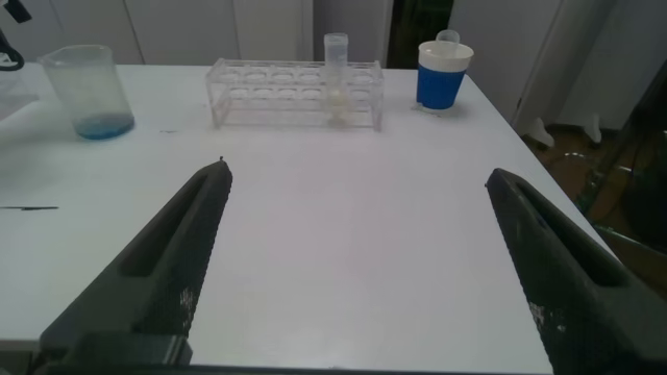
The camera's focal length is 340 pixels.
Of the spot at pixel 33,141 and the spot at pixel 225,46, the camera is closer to the spot at pixel 33,141.
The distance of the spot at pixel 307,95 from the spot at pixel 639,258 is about 54.6 inches.
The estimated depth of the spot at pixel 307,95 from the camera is 18.9 inches.
